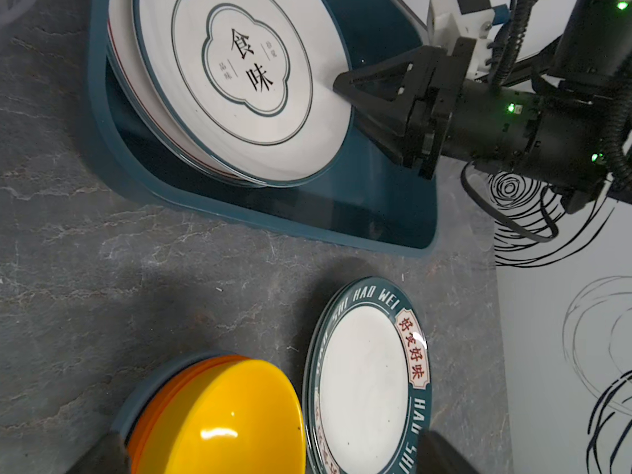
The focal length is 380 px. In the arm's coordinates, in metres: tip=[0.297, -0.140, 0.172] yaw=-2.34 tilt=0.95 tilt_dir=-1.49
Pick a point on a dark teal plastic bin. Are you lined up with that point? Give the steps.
Dark teal plastic bin: pixel (263, 219)
Spot straight below the gripper: (66, 372)
Offset right in the picture ~ 0.082 m
Offset up in the picture ~ 0.082 m
Picture right, in the arm's axes = (cos(yaw), sin(yaw)) = (cos(-2.34), sin(-2.34)) = (-0.696, -0.718)
Picture up, in the arm's axes = (-sin(yaw), cos(yaw)) = (0.718, -0.696)
Move = offset right * picture right + offset up * picture up = 0.082 * (-0.696, -0.718) + 0.082 * (0.718, -0.696) = (0.002, -0.116) m
Target = tip + move = (0.297, -0.140) + (0.002, -0.116) = (0.299, -0.256) m
Length of the move = sqrt(0.002**2 + (-0.116)**2) = 0.116 m
Lined up (within 0.02 m)? 0.116 >= 0.02, so no
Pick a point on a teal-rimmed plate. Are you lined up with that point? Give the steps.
Teal-rimmed plate: pixel (366, 396)
Spot straight below the gripper: (66, 372)
Offset right in the picture ~ 0.279 m
Offset up in the picture ~ -0.050 m
Picture right, in the arm's axes = (cos(yaw), sin(yaw)) = (cos(-2.34), sin(-2.34)) = (-0.696, -0.718)
Picture up, in the arm's axes = (-sin(yaw), cos(yaw)) = (0.718, -0.696)
Move = offset right * picture right + offset up * picture up = 0.279 * (-0.696, -0.718) + (-0.050) * (0.718, -0.696) = (-0.230, -0.166) m
Target = tip + move = (0.297, -0.140) + (-0.230, -0.166) = (0.067, -0.306) m
Length of the move = sqrt((-0.230)**2 + (-0.166)**2) = 0.284 m
Lined up (within 0.02 m)? 0.284 >= 0.02, so no
